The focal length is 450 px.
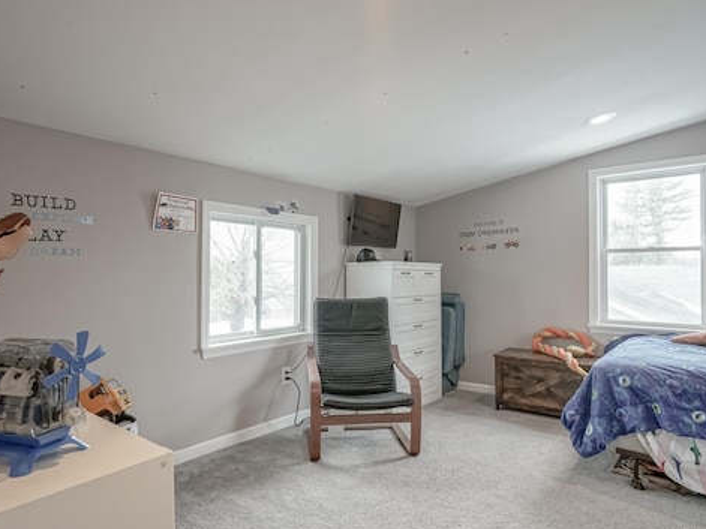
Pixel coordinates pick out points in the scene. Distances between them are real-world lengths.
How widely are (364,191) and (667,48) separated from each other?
2.45 meters

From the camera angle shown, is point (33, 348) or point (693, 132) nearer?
point (33, 348)

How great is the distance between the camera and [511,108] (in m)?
2.86

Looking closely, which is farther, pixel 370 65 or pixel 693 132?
pixel 693 132

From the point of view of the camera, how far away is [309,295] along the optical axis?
3.82 meters

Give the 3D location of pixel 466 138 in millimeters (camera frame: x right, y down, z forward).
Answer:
(831, -914, 3286)

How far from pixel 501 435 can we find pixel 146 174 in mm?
3041

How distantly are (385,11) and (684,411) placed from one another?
7.96 feet

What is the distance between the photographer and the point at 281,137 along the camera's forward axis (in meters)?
2.81

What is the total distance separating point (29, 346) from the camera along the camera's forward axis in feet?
3.15

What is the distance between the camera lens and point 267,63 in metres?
2.03

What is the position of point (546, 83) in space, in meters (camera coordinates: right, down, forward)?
(1.10, -1.03, 2.57)

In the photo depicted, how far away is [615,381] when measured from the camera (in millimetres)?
2530

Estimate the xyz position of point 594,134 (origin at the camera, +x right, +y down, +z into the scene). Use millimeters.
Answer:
(1914, -1032, 3557)

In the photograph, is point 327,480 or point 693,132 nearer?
point 327,480

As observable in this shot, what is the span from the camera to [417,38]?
6.51 ft

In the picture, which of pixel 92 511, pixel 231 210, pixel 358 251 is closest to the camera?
pixel 92 511

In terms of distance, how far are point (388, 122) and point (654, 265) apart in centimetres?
276

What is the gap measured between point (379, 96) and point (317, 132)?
0.52 metres

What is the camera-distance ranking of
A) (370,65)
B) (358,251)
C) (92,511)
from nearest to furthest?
(92,511), (370,65), (358,251)

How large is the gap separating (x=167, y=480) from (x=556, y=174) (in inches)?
169

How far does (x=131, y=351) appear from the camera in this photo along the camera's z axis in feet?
8.75

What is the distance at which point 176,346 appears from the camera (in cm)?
289
